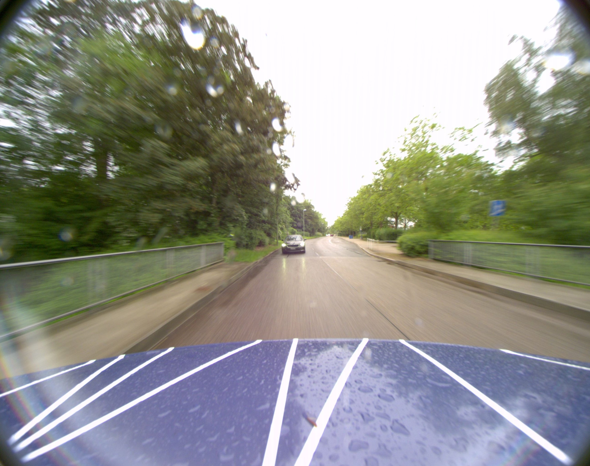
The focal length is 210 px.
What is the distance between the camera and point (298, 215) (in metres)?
75.3

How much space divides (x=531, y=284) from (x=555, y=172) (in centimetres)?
976

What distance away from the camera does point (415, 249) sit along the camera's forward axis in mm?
10793

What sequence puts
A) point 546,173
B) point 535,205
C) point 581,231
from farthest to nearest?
1. point 546,173
2. point 535,205
3. point 581,231

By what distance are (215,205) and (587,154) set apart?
22222 mm

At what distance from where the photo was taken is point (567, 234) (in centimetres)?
690

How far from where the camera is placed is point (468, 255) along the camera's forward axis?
25.7 feet

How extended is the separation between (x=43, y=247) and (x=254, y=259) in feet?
34.1

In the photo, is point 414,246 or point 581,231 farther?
point 414,246

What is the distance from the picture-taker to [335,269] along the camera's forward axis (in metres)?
10.4

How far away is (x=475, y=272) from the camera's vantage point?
7.58 m

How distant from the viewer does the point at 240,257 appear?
11764mm

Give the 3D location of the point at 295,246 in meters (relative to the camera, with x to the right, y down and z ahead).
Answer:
(-0.03, 0.87, 15.94)

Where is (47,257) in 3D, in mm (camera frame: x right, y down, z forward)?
(-12687, 1098, 10549)

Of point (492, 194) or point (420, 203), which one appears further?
point (492, 194)

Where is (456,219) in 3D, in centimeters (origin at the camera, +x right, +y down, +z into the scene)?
(705, -68, 908)

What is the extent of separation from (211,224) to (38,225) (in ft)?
26.6

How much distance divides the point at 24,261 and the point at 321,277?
1455 centimetres

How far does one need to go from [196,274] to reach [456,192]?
39.6 feet

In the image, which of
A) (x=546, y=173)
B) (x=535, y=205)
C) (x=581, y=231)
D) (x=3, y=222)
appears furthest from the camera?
(x=546, y=173)

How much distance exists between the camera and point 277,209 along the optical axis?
25.7 meters

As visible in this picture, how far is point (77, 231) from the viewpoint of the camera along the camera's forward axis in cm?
1149

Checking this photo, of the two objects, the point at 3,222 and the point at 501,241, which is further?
the point at 3,222
